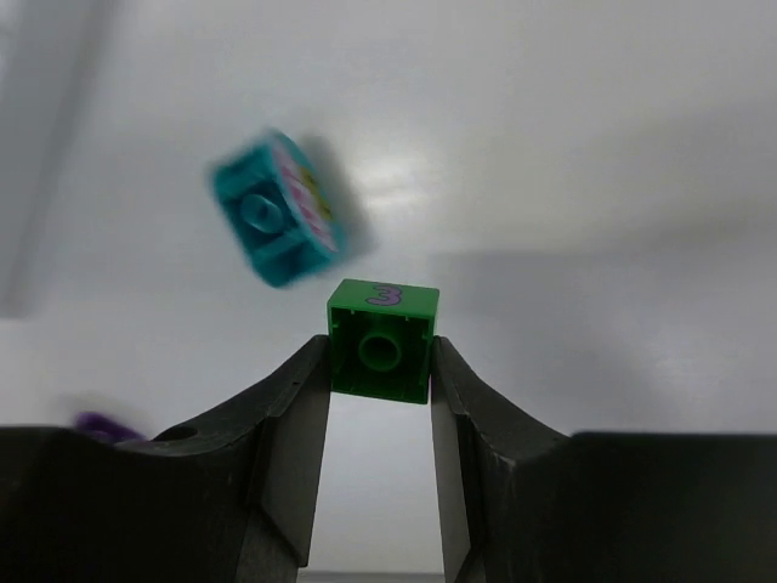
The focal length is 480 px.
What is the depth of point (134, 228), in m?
0.25
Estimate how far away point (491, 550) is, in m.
0.06
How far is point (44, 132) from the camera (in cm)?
24.2
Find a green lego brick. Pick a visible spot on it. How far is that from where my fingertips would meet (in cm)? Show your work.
Where the fingertips would meet: at (380, 349), depth ≈ 14.9 cm
Green lego brick: at (381, 322), depth ≈ 14.7 cm
Ahead = object depth - fingertip depth = 14.7 - 14.9 = -0.2 cm
Right of the fingertips ≈ 0.0 cm
Down from the fingertips ≈ -0.9 cm
Distance = sqrt(ahead^2 + right^2 + down^2) = sqrt((-0.2)^2 + 0.0^2 + (-0.9)^2) = 0.9 cm
